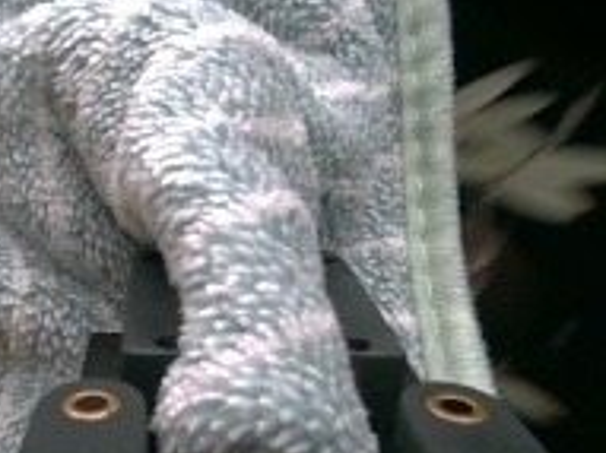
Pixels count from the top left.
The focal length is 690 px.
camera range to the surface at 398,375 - 8.6 cm
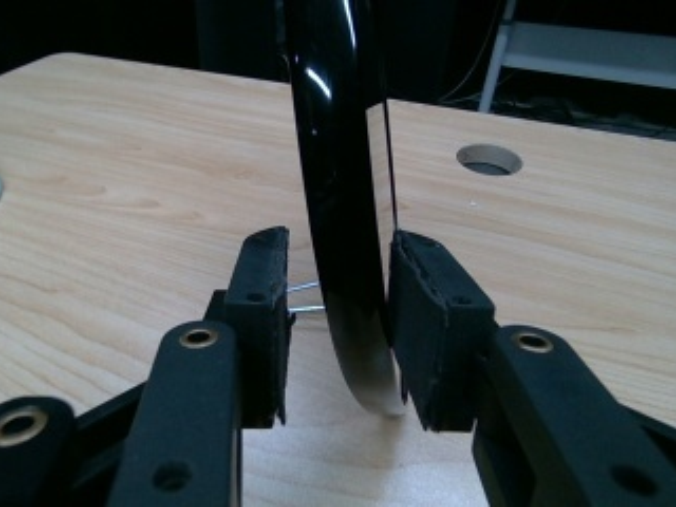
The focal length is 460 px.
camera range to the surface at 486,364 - 7.6 cm
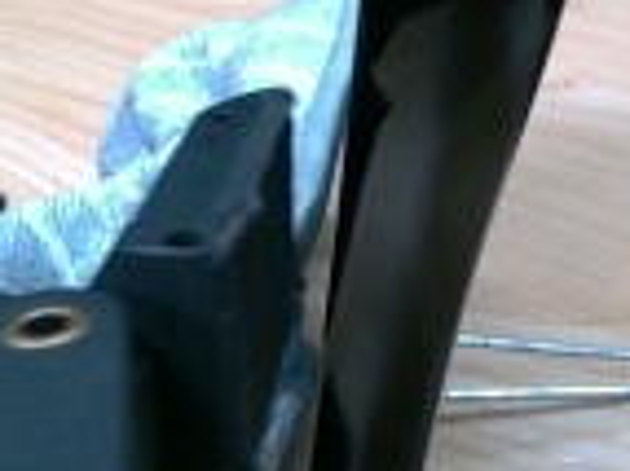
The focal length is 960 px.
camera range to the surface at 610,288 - 25.8 cm
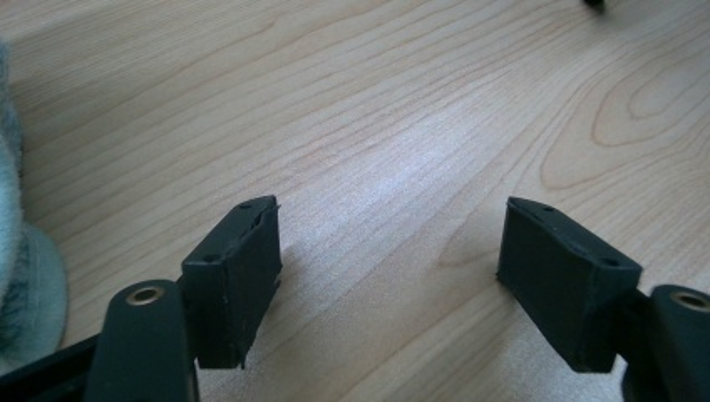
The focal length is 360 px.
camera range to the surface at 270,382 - 9.1 cm
